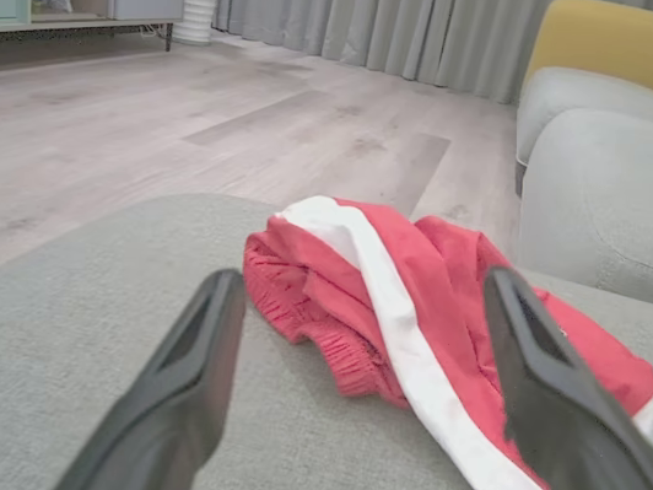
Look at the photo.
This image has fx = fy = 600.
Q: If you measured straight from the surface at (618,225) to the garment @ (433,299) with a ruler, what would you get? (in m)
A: 0.54
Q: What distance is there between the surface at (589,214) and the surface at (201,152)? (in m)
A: 1.16
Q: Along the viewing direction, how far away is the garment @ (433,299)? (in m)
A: 0.28
